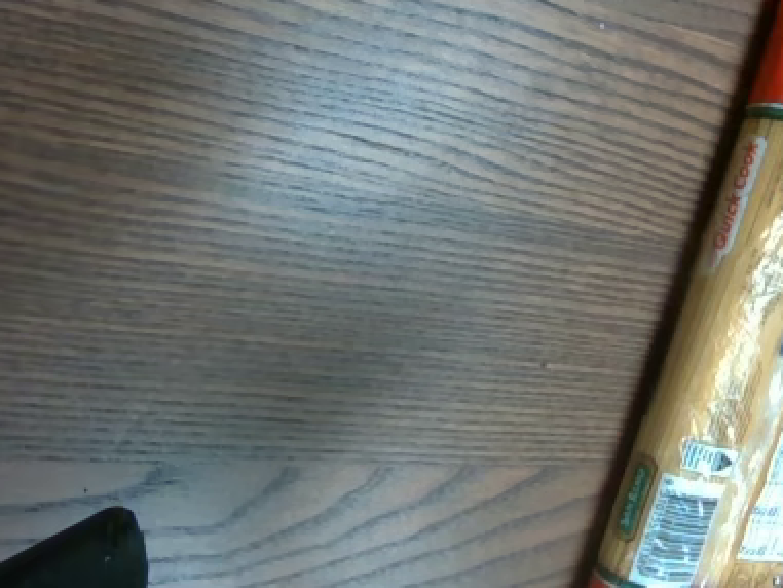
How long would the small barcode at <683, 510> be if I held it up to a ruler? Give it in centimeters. About 4 cm, I think.
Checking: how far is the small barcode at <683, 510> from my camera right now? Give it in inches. I'd say 10 in.
